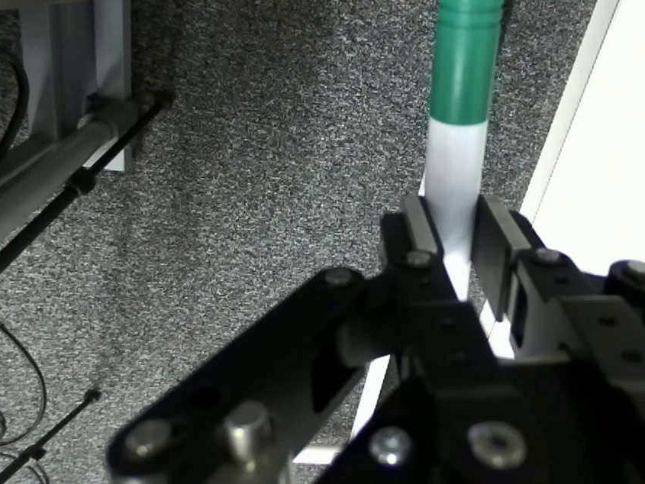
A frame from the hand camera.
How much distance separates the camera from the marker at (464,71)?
14.6 cm
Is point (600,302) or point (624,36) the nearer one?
point (600,302)
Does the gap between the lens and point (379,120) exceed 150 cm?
no
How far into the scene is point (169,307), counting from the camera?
110.4 cm
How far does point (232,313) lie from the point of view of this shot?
111.7 cm
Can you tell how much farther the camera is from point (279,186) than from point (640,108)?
69.6 cm
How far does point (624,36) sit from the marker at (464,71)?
21.6 cm
